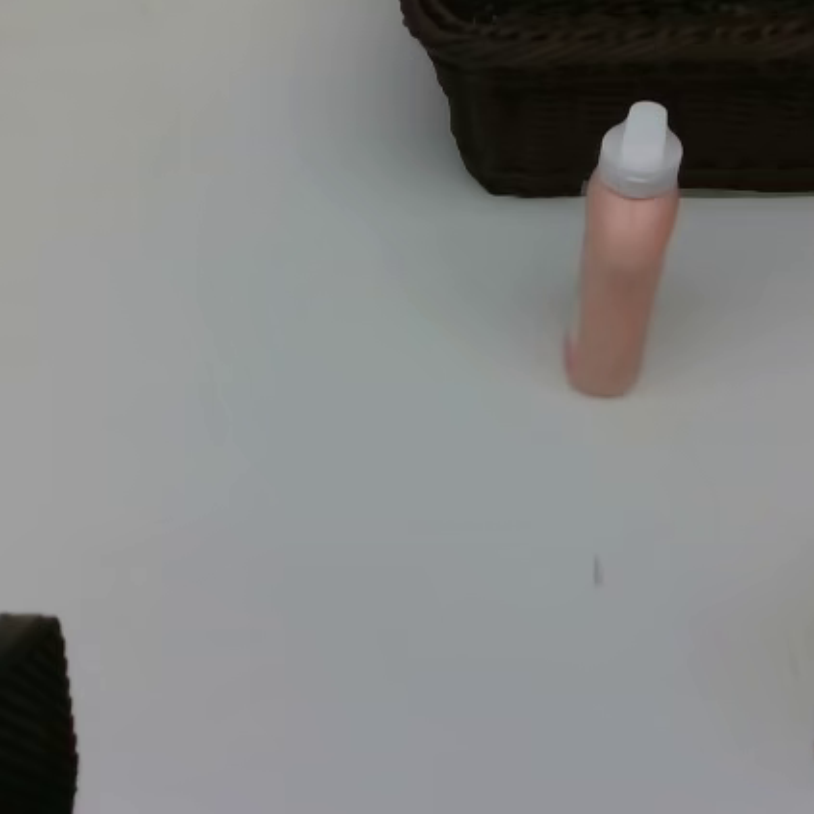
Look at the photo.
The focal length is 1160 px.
Input: If the gripper is at the image centre, which way, left or right, must it move in the image to reach the pink bottle @ (632, 189)? Format: JSON
Output: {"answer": "right"}
Input: If someone blew on the pink bottle @ (632, 189) from the side facing the middle of the photo, which way would it drift in the image, left or right? Format: JSON
Output: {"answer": "right"}
